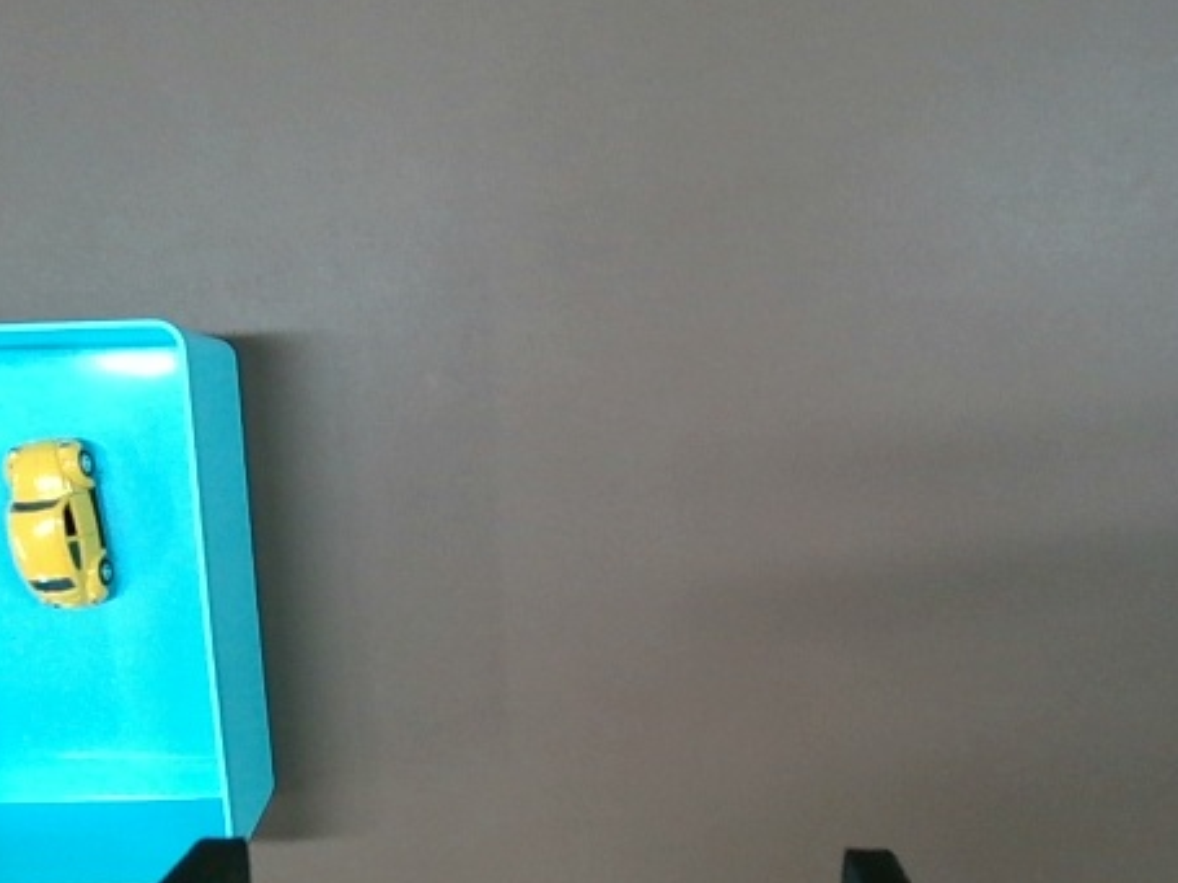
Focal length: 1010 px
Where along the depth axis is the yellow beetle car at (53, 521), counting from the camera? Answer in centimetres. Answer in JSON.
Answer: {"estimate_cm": 60.0}
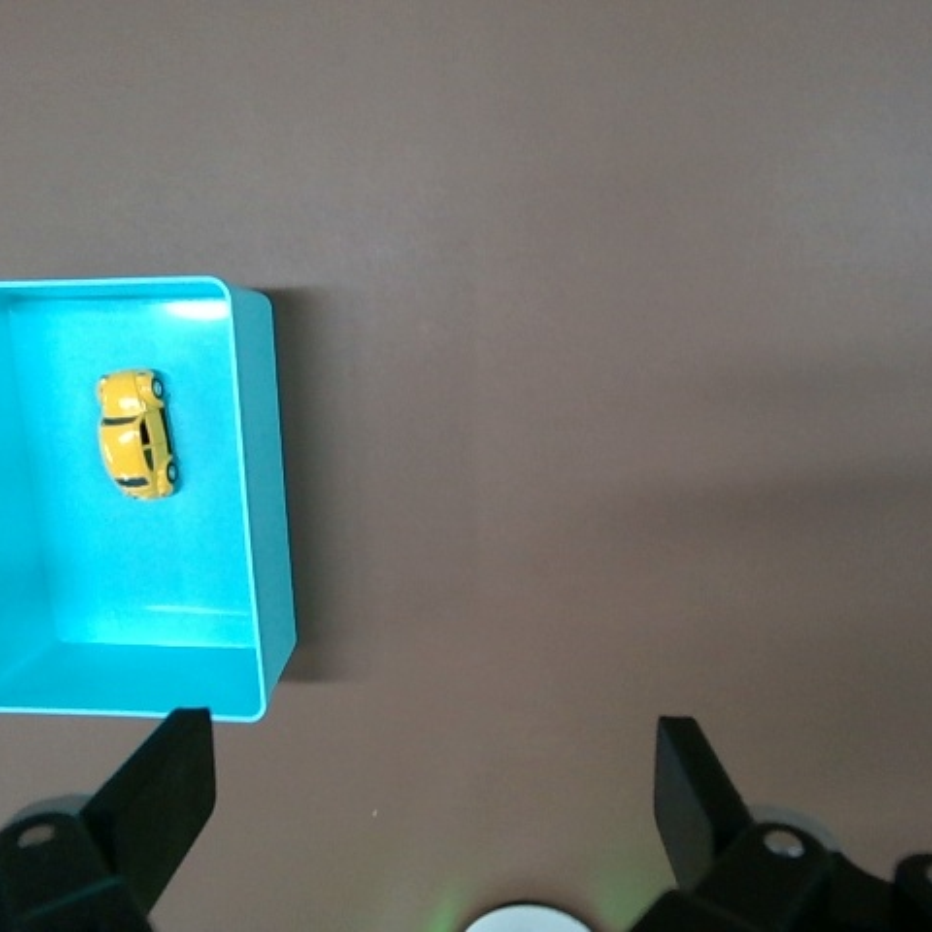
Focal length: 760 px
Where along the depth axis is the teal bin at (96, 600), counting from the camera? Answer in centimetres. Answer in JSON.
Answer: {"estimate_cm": 65.8}
